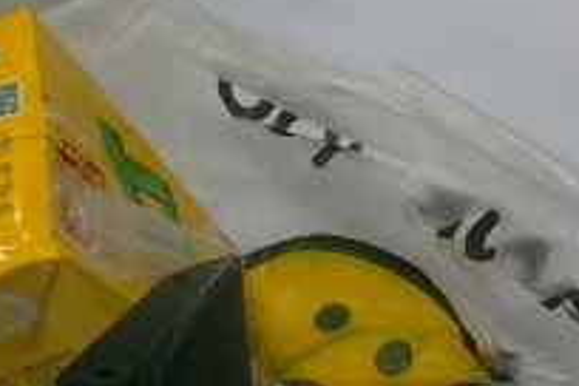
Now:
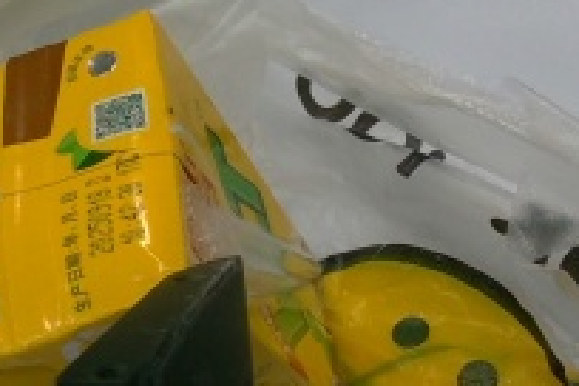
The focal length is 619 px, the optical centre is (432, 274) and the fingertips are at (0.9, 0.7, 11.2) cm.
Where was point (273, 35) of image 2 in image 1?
[175, 34]
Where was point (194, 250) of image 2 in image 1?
[66, 224]
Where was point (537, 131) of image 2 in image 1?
[422, 111]
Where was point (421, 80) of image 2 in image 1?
[313, 70]
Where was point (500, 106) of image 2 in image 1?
[387, 89]
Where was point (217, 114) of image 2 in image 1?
[114, 109]
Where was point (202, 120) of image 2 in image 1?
[92, 112]
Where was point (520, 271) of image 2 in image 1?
[431, 251]
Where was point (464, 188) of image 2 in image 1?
[375, 176]
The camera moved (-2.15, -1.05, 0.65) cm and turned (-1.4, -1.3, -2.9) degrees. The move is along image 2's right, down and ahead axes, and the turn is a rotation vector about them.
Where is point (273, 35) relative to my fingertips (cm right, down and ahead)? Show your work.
Same point in image 1: (175, 34)
Lens distortion: small
Without the rotation = (175, 34) rotated by (1.4, 1.3, 2.9) degrees = (202, 6)
Disparity in x = 202 − 273 = -71 px
Pixels from centre = 202 − 432 = -230 px
Depth = (focal length × move right − pixels from centre × move ahead) ÷ disparity = (619 × (-2.15) − (-230) × 0.65) ÷ (-71) = (-1330.85 − (-149.5)) ÷ (-71) = -1181.35 ÷ (-71) = 16.6 cm
Right of the camera = (x − centre x) × depth ÷ focal length = (273 − 432) × 16.6 ÷ 619 = -4.3 cm
Down from the camera = (y − centre y) × depth ÷ focal length = (35 − 274) × 16.6 ÷ 619 = -6.4 cm
From the fingertips = (right, down, depth) − fingertips = (-4.3, -6.4, 16.6) − (0.9, 0.7, 11.2) = (-5.2, -7.1, 5.4) cm
Would closing now pinch that exact spot? no
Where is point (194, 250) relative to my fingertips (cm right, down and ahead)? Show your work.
Same point in image 1: (66, 224)
Lens distortion: small
Without the rotation = (66, 224) rotated by (1.4, 1.3, 2.9) degrees = (87, 192)
Disparity in x = 87 − 194 = -107 px
Pixels from centre = 87 − 432 = -345 px
Depth = (focal length × move right − pixels from centre × move ahead) ÷ disparity = (619 × (-2.15) − (-345) × 0.65) ÷ (-107) = (-1330.85 − (-224.25)) ÷ (-107) = -1106.6 ÷ (-107) = 10.3 cm
Right of the camera = (x − centre x) × depth ÷ focal length = (194 − 432) × 10.3 ÷ 619 = -4.0 cm
Down from the camera = (y − centre y) × depth ÷ focal length = (250 − 274) × 10.3 ÷ 619 = -0.4 cm
From the fingertips = (right, down, depth) − fingertips = (-4.0, -0.4, 10.3) − (0.9, 0.7, 11.2) = (-4.9, -1.1, -0.9) cm
Would closing now pinch that exact spot? maybe
